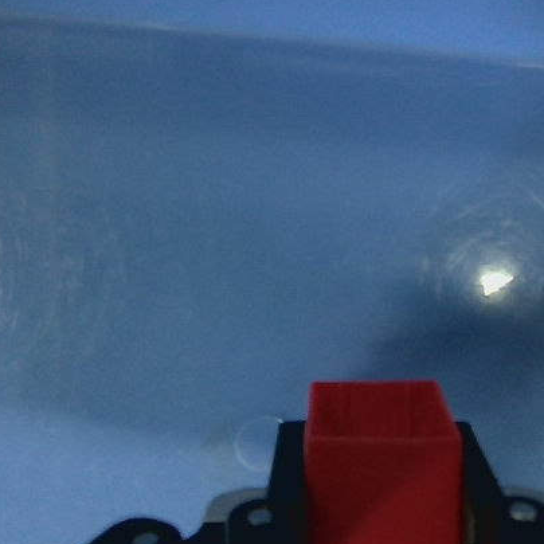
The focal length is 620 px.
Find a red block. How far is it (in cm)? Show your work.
Location: (380, 438)
Edge pixels: (305, 466), (461, 466)
Span in pixels = 461 − 305 = 156 px
Real span ≈ 3.3 cm
Depth = focal length × real span / span in pixels = 620 × 3.3 / 156 = 13.1 cm
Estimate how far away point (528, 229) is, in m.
0.17
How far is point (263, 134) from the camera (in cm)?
16.1
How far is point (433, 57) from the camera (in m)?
0.16
